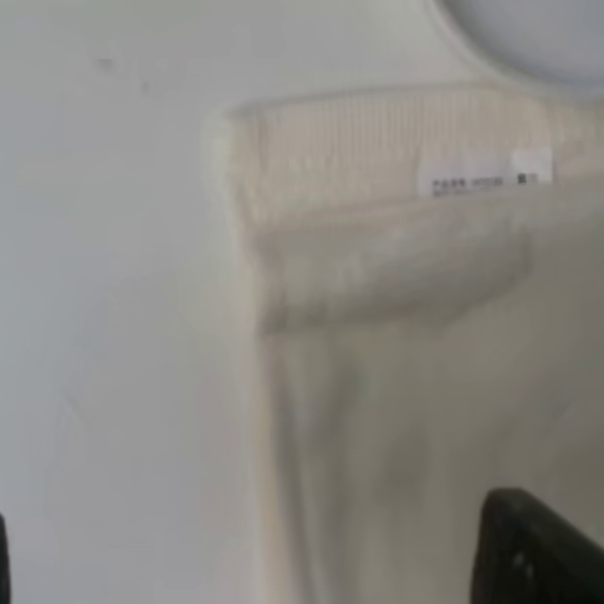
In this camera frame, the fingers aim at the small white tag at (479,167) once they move up.
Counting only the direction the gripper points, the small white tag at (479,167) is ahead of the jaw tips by 7 centimetres.
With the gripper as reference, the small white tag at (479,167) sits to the right.
